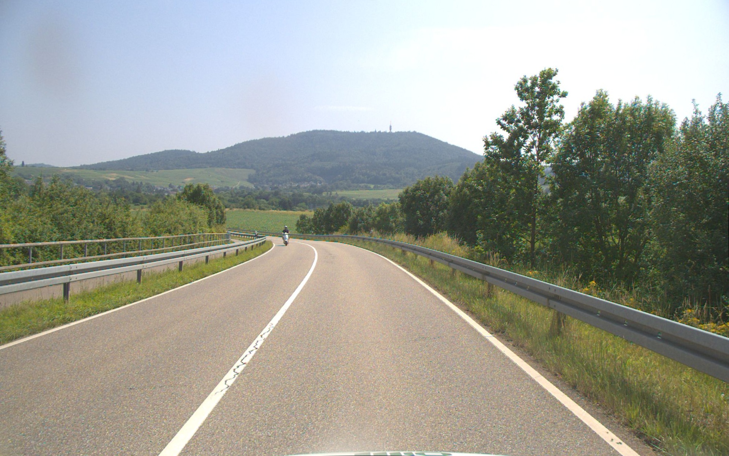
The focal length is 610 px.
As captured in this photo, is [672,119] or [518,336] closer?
[518,336]

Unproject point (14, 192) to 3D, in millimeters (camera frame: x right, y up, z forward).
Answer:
(-12200, 1042, 20995)

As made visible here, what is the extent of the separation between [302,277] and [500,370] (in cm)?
1225

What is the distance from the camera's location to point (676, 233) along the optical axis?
1001 centimetres

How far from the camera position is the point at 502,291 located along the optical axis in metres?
12.6

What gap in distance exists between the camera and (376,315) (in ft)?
33.7

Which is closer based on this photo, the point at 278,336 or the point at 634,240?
the point at 278,336

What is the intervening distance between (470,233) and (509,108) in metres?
11.8

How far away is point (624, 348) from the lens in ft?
22.9

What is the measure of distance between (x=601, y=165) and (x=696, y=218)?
336 inches

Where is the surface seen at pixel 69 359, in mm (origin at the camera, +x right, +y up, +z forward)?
(-3316, -1417, 6748)

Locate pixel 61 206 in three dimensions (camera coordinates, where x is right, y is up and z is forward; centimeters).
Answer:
(-1075, 60, 2133)

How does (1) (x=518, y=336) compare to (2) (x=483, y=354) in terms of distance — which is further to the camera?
(1) (x=518, y=336)

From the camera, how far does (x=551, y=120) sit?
19.4 meters

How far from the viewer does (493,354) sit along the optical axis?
715 cm

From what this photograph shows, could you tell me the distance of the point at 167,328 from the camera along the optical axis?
8.88 meters

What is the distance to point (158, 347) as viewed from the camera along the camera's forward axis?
7543 mm

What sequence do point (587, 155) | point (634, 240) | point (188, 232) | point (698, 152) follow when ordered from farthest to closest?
point (188, 232) > point (587, 155) > point (634, 240) > point (698, 152)

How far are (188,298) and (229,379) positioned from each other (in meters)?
7.55

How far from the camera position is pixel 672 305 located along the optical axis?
9329 millimetres

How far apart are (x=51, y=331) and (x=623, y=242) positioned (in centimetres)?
1428

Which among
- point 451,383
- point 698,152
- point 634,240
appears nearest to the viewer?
point 451,383

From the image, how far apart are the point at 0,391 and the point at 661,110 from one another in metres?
18.5
